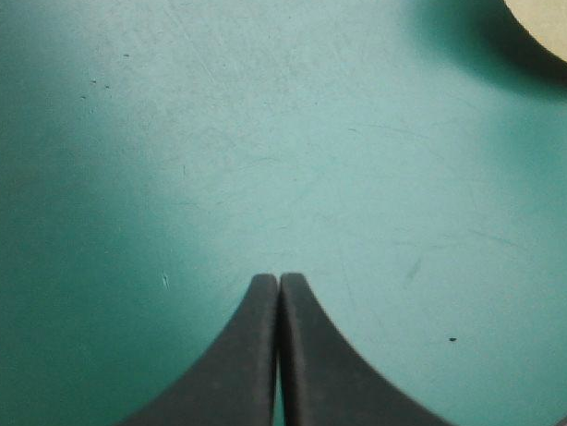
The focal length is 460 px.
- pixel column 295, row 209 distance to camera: 276 millimetres.
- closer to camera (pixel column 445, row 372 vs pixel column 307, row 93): Pixel column 445, row 372.
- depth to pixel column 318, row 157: 287 millimetres.
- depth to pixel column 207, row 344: 251 millimetres.
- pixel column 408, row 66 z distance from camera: 309 millimetres.
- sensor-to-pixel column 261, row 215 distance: 274 millimetres.
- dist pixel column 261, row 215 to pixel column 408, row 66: 146 millimetres.
